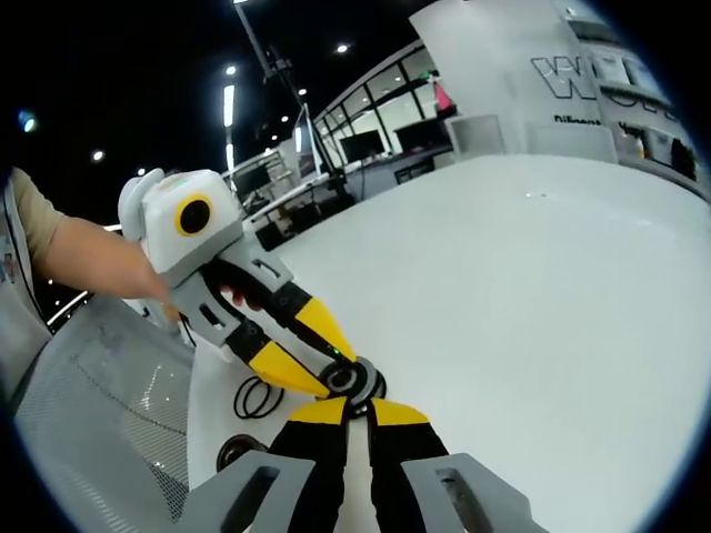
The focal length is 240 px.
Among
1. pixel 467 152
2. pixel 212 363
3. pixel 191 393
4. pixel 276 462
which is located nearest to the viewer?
pixel 276 462

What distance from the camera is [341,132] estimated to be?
343.4 centimetres

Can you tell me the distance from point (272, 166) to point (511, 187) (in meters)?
4.410

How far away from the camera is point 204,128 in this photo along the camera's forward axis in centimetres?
221.5

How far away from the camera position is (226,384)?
194mm

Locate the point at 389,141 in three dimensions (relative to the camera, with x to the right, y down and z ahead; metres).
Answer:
(0.452, -2.050, 2.978)

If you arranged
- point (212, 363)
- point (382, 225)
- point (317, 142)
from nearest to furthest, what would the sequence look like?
point (212, 363)
point (382, 225)
point (317, 142)

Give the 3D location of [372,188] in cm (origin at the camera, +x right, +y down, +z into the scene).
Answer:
(11.8, -77.6, 183.8)

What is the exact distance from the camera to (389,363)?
15.9 cm

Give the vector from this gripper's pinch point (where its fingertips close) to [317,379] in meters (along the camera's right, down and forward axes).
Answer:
(-0.028, -0.005, 0.003)

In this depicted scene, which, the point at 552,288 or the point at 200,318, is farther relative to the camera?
the point at 552,288

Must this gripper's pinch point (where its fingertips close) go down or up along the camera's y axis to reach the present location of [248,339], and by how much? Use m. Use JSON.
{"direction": "up", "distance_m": 0.028}

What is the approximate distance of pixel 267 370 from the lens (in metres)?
0.119

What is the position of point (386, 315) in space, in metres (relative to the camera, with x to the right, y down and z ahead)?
(0.024, 0.030, 0.205)

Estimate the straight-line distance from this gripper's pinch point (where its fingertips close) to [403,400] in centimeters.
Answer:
2.7

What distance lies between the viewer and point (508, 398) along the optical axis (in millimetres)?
102

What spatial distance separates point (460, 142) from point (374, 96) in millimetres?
2202

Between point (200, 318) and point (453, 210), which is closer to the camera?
point (200, 318)

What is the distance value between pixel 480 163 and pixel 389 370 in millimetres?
812

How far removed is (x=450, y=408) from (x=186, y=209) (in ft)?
0.580

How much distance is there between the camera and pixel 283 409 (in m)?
0.152

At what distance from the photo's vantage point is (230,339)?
0.120 meters

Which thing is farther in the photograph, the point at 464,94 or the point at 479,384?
the point at 464,94

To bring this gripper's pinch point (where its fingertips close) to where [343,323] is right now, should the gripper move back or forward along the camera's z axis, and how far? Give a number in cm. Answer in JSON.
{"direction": "forward", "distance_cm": 9.1}

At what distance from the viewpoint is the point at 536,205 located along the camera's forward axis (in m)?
0.278

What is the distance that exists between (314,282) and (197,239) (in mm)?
215

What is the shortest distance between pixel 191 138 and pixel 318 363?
12.298ft
